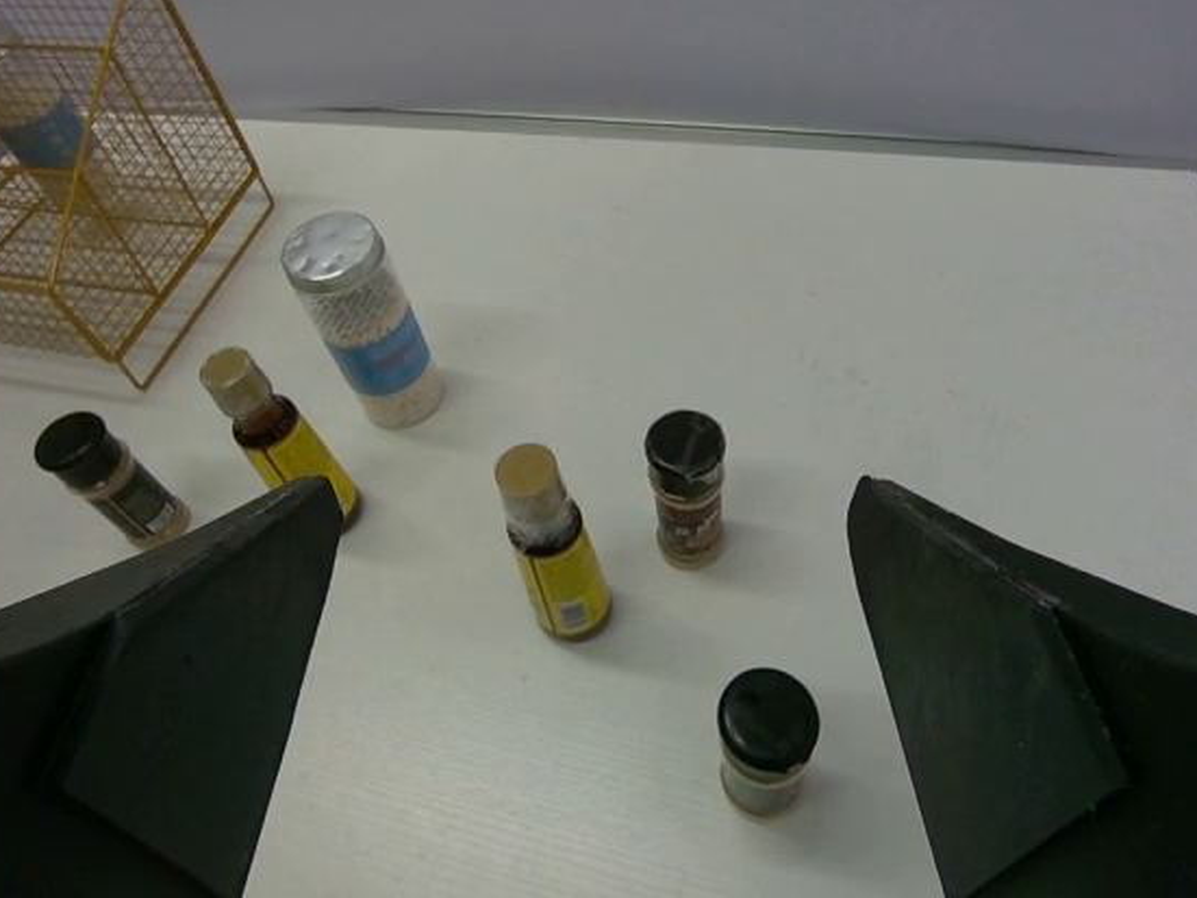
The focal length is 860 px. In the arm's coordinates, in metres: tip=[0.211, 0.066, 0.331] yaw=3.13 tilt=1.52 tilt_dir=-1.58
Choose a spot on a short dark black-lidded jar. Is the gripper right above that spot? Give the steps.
Short dark black-lidded jar: at (765, 714)
Where the gripper would land: (683, 843)
Gap right in the image ~ 0.040 m
Gap up in the image ~ 0.029 m
Image right, in the arm's axes = (cos(yaw), sin(yaw)) = (cos(3.13), sin(3.13)) = (-1.000, 0.012)
Image up, in the arm's axes = (-sin(yaw), cos(yaw)) = (-0.012, -1.000)
Move = gap right * image right + gap up * image up = 0.040 * (-1.000, 0.012) + 0.029 * (-0.012, -1.000) = (-0.040, -0.029) m
New position = tip + move = (0.211, 0.066) + (-0.040, -0.029) = (0.171, 0.037) m
Length of the move = sqrt((-0.040)**2 + (-0.029)**2) = 0.049 m
Lined up (within 0.02 m)? 0.049 >= 0.02, so no
